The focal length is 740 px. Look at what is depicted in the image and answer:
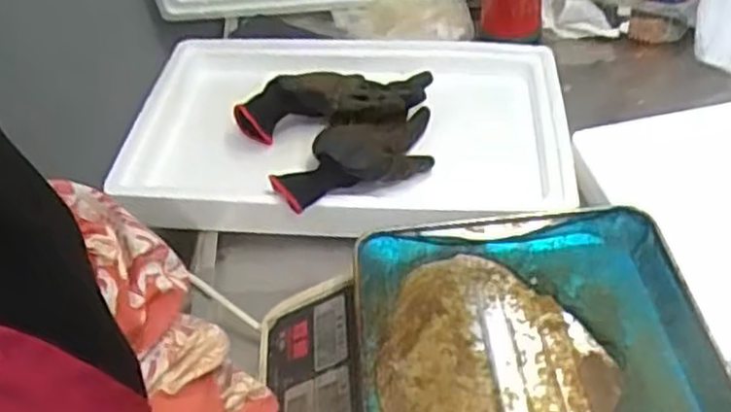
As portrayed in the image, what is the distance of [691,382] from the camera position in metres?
0.480

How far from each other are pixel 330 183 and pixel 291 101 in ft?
0.374

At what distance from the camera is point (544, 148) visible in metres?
0.765

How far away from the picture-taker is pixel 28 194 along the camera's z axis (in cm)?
26.3

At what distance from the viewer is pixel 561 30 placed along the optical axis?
0.956m

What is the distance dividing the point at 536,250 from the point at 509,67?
33.2 cm

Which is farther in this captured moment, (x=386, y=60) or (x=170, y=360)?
(x=386, y=60)

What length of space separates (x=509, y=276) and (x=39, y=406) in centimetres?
38.3

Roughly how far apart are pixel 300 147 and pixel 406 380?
0.326 metres

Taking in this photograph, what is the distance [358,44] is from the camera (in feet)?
2.791

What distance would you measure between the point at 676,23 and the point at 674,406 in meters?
0.580

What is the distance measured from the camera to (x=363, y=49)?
2.781ft

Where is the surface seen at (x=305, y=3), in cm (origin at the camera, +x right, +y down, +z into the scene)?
(-7.7, -26.2, 95.1)

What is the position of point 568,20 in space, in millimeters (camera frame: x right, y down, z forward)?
(259, -237, 941)

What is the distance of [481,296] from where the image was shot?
54.9cm

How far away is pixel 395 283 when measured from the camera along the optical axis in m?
0.565

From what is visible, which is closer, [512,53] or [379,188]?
[379,188]

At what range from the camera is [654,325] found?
51.6 centimetres

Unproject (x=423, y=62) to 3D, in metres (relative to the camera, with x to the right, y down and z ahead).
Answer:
(0.066, -0.164, 0.843)

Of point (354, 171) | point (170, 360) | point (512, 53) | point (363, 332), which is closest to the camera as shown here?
point (170, 360)

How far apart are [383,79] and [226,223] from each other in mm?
257

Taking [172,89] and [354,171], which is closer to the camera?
[354,171]

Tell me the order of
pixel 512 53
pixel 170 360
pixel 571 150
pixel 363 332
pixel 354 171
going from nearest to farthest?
1. pixel 170 360
2. pixel 363 332
3. pixel 354 171
4. pixel 571 150
5. pixel 512 53
